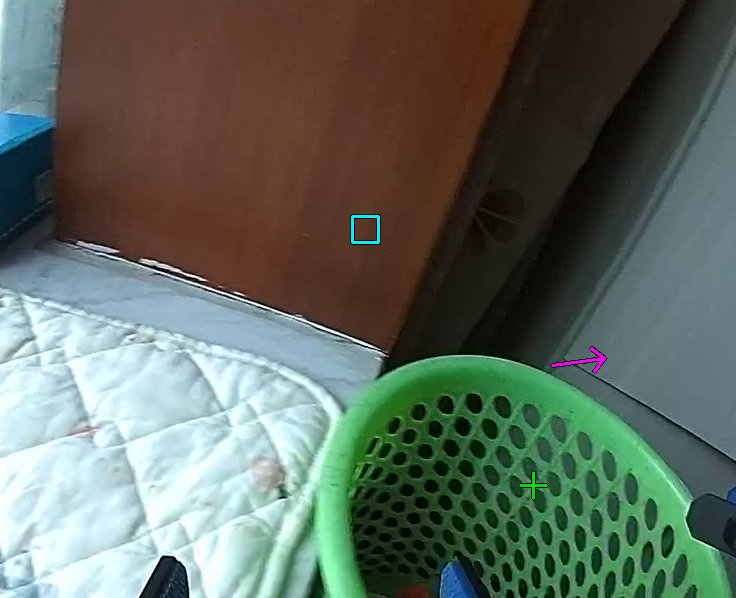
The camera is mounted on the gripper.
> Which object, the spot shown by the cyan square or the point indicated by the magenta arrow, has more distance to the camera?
The point indicated by the magenta arrow sits farther back.
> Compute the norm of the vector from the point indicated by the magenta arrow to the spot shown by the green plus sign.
29.7 cm or so.
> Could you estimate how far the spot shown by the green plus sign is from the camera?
Looks like 37.5 cm.
